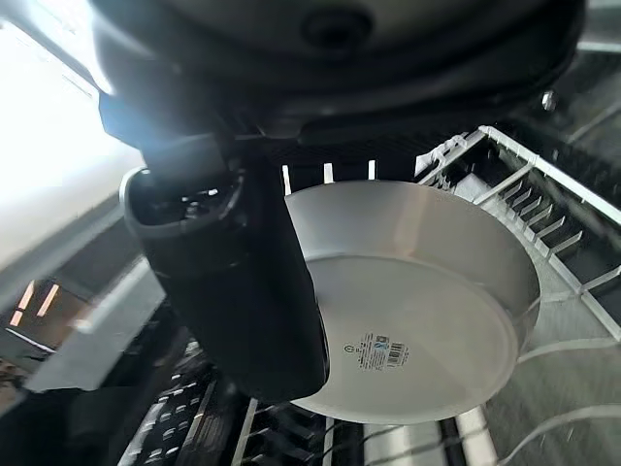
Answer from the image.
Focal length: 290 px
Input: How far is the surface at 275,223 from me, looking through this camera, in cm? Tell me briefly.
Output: Around 6.2 cm.
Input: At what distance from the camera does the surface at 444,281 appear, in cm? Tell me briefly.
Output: Depth: 9.7 cm.
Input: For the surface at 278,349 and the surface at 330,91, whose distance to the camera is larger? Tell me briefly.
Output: Looks like the surface at 278,349.
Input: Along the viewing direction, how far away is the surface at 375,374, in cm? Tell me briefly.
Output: Maybe 13.8 cm.
